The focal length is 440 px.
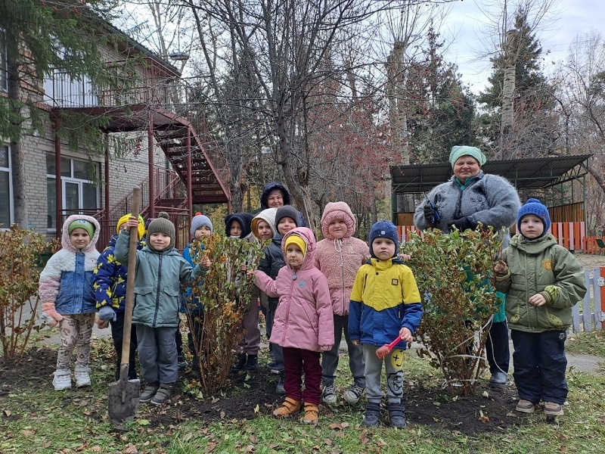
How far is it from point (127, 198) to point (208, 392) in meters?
12.3

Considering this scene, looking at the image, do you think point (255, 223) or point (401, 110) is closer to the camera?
point (255, 223)

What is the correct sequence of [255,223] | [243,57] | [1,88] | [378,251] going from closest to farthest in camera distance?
[378,251], [255,223], [243,57], [1,88]

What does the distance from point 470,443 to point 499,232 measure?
1.64 m

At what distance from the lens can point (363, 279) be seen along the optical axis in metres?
3.20

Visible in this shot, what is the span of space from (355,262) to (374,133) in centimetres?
539

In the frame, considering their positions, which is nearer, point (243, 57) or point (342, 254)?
point (342, 254)

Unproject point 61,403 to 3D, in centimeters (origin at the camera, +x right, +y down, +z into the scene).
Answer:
(-197, 145, 361)

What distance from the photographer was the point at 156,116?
877 cm

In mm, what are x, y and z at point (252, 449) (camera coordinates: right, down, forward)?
(-320, 1417, 2801)

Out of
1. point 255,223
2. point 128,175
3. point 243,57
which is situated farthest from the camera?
point 128,175

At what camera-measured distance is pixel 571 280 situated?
123 inches

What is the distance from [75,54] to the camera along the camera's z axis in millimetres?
9883

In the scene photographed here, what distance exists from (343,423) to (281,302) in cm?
98

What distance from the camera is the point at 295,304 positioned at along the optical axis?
3.30 meters

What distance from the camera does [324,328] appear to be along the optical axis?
3.22 m

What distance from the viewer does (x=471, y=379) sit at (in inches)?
137

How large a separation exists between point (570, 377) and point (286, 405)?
2.80m

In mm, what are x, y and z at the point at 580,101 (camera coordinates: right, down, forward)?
(11727, -5281, 18578)

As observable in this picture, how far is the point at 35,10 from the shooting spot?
8.72 metres

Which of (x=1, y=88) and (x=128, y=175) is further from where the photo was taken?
(x=128, y=175)

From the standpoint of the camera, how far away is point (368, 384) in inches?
125

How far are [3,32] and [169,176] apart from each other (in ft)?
24.3
